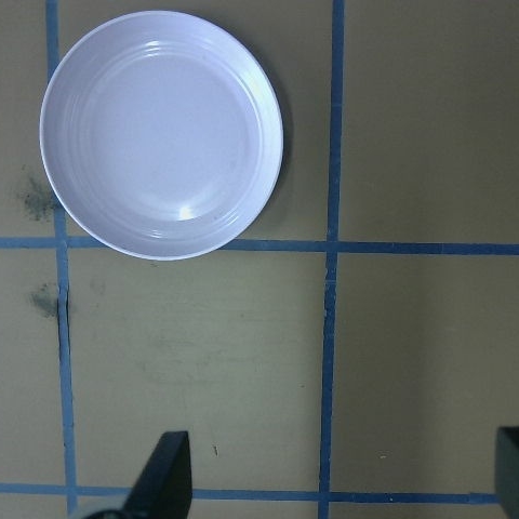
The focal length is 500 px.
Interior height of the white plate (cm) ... 2
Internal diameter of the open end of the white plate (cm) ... 19
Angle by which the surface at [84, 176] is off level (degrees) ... 30
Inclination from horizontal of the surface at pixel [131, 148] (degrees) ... 2
